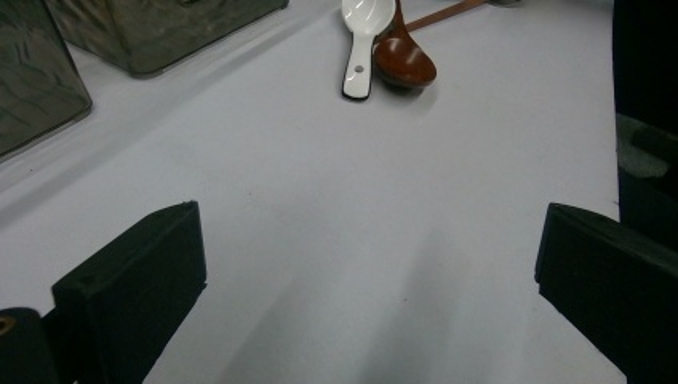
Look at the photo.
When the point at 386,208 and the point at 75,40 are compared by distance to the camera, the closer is the point at 386,208.
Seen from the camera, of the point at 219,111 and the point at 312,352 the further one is the point at 219,111.
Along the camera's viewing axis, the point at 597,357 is 13.3 centimeters out.
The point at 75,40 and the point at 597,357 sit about 30.8 centimeters from each other.
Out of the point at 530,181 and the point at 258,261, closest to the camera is the point at 258,261.
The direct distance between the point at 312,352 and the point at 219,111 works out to 13.5 centimeters.
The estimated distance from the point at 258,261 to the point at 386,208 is 6.4 centimeters.
